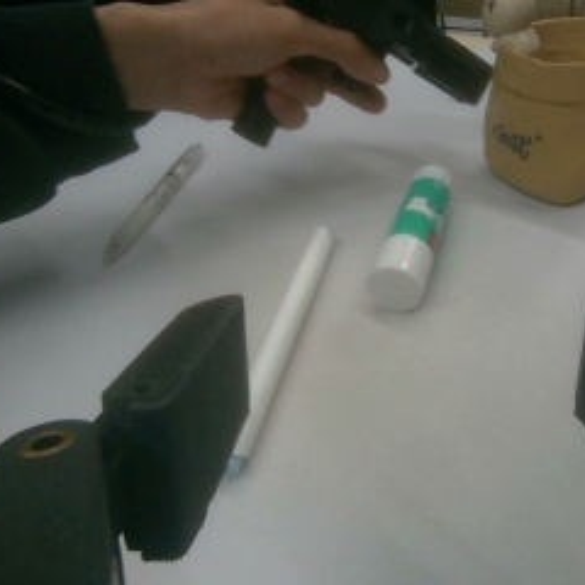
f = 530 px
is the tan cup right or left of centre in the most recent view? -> right
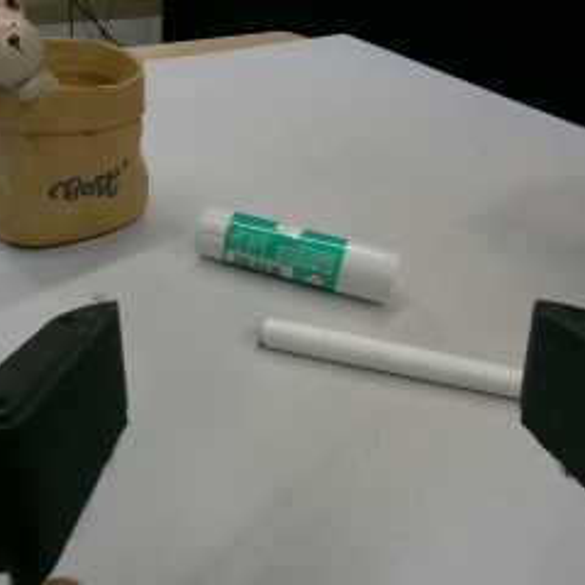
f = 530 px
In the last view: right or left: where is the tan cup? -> left
